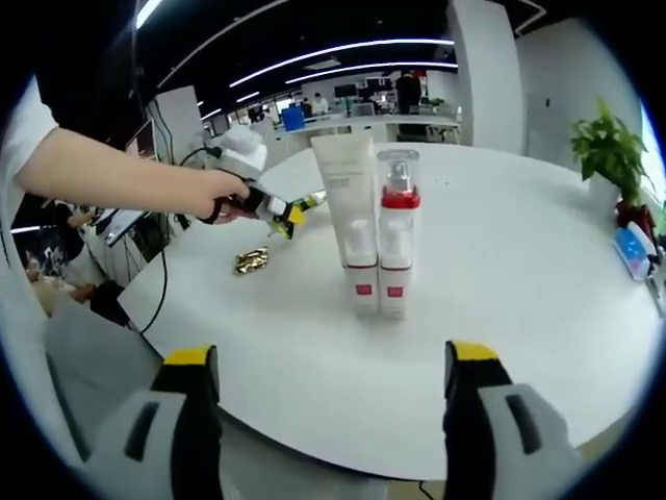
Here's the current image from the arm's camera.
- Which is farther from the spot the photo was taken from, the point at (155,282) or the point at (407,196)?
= point at (155,282)
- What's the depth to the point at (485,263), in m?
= 0.26
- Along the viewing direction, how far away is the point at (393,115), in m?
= 2.80
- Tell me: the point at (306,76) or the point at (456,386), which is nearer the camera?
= point at (456,386)
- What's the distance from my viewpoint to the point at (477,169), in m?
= 0.57
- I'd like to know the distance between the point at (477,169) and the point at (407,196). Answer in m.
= 0.61
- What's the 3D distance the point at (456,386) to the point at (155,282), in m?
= 0.54
